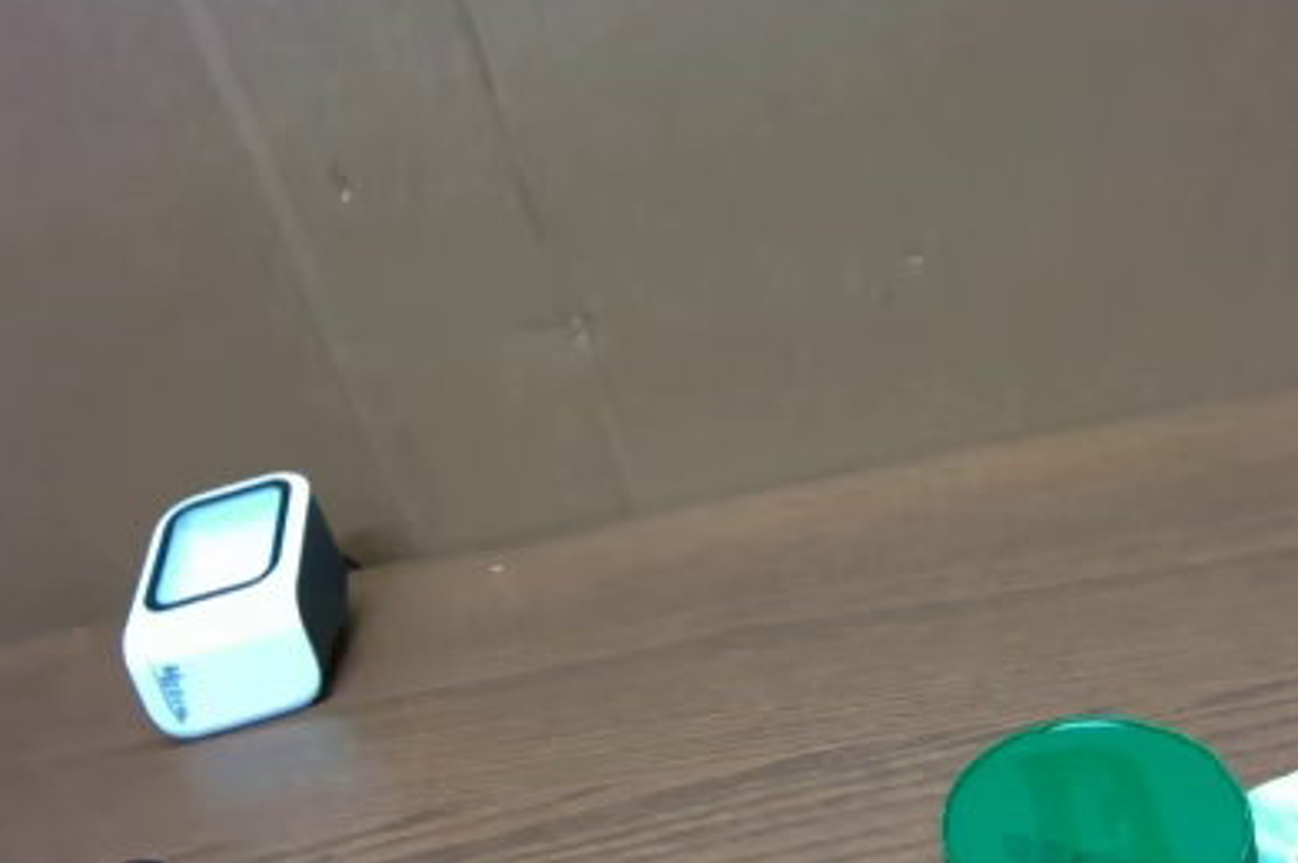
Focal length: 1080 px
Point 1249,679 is 0 cm above the tabletop.
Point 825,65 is 22 cm above the tabletop.
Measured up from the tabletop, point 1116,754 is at 9 cm.
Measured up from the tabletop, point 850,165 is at 17 cm.
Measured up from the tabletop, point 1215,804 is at 8 cm.
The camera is 25 cm above the tabletop.
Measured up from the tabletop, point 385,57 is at 28 cm.
